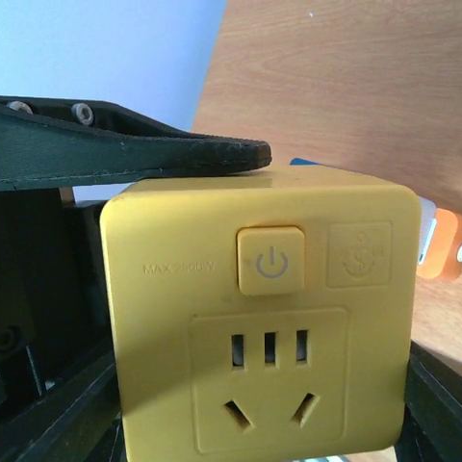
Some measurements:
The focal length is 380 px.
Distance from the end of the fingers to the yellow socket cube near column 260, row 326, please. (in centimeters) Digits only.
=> 2.8
